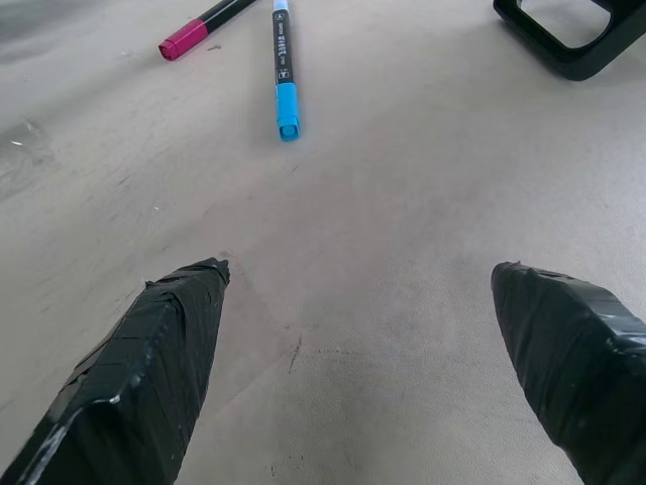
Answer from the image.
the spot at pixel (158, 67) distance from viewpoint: 0.234 m
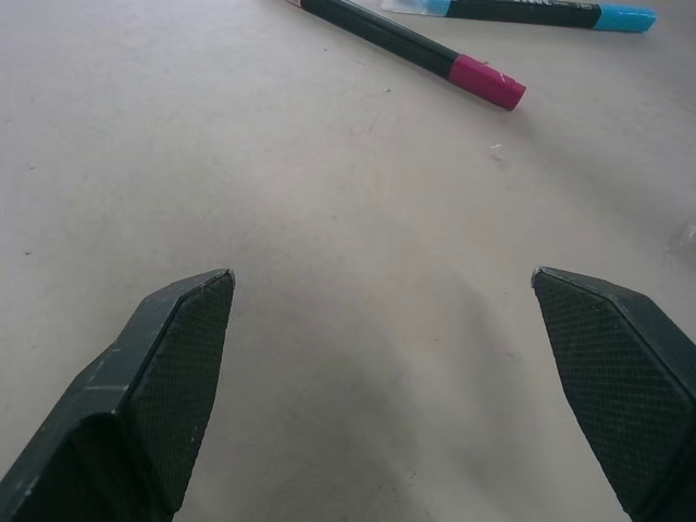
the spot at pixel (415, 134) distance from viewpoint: 0.160 m
